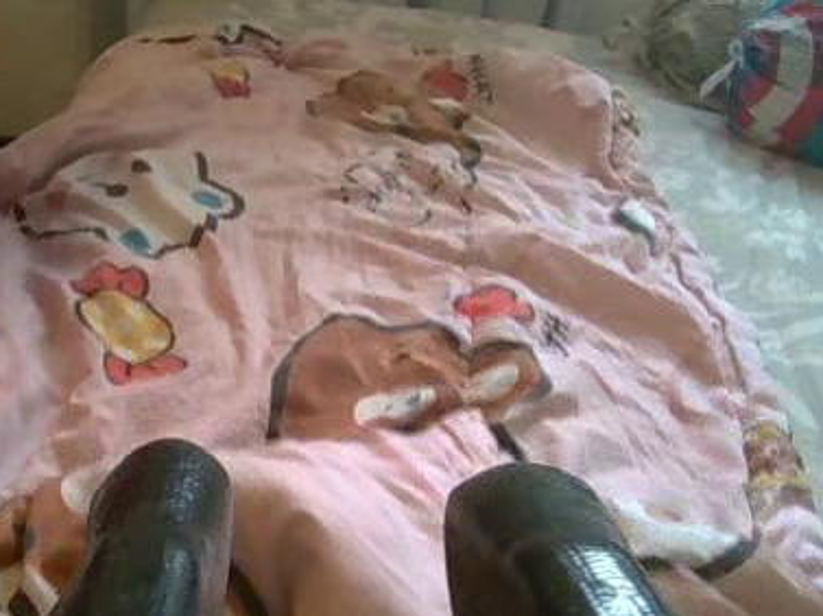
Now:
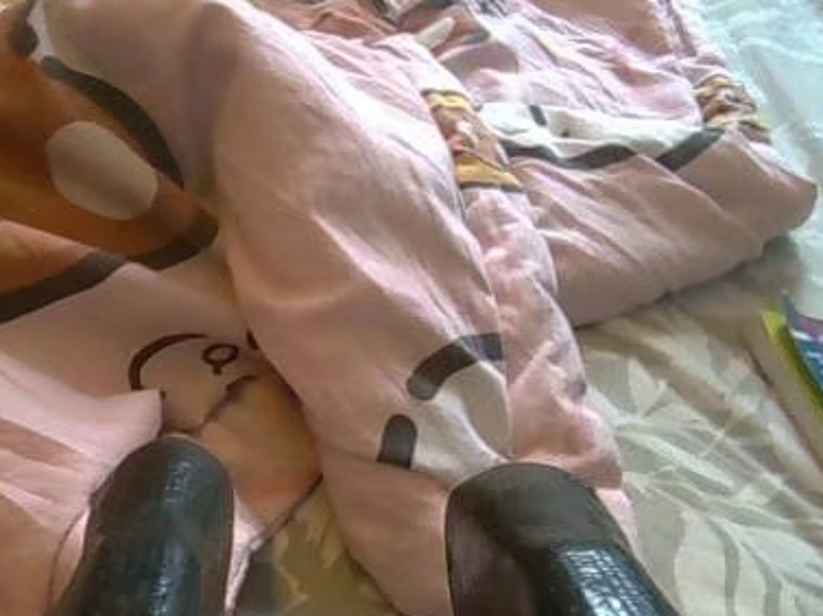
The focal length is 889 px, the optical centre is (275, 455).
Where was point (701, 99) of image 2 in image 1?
[748, 450]
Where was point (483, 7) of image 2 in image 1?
[548, 339]
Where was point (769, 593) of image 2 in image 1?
out of view
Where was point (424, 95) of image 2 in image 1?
hidden
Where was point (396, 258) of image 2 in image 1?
out of view
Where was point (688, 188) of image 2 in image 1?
[723, 602]
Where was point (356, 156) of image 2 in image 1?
out of view
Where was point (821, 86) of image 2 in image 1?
out of view
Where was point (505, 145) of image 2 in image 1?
hidden
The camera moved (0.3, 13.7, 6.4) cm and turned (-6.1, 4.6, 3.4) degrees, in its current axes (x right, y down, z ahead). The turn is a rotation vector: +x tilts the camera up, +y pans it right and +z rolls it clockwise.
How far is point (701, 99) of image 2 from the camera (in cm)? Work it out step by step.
Match in image 1: (748, 450)
Lens distortion: small
Corrected for the turn = (748, 450) rotated by (6.1, -4.6, -3.4) degrees = (659, 332)
Shift in y = 332 - 99 = 233 px
Pixels from centre = 332 - 455 = -123 px
Depth = (focal length · move down - pixels from centre · move ahead) / shift = (889 · 13.7 - (-123) · 6.4) / 233 = (12179.3 - (-787.2)) / 233 = 12966.5 / 233 = 55.7 cm
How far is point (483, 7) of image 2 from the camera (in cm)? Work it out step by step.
Match in image 1: (548, 339)
Lens distortion: small
Corrected for the turn = (548, 339) rotated by (6.1, -4.6, -3.4) degrees = (466, 230)
Shift in y = 230 - 7 = 223 px
Pixels from centre = 230 - 455 = -225 px
Depth = (focal length · move down - pixels from centre · move ahead) / shift = (889 · 13.7 - (-225) · 6.4) / 223 = (12179.3 - (-1440)) / 223 = 13619.3 / 223 = 61.1 cm
